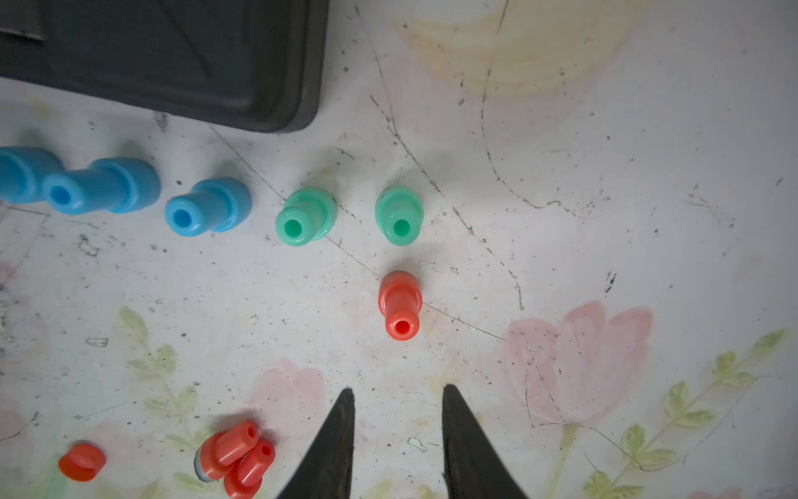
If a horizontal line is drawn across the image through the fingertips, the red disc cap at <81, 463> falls below it.
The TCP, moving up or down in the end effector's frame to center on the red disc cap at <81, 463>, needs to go 5.6 inches down.
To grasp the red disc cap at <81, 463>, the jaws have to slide left.
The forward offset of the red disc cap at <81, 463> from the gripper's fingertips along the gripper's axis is 2.1 inches.
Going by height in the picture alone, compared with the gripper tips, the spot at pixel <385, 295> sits higher.
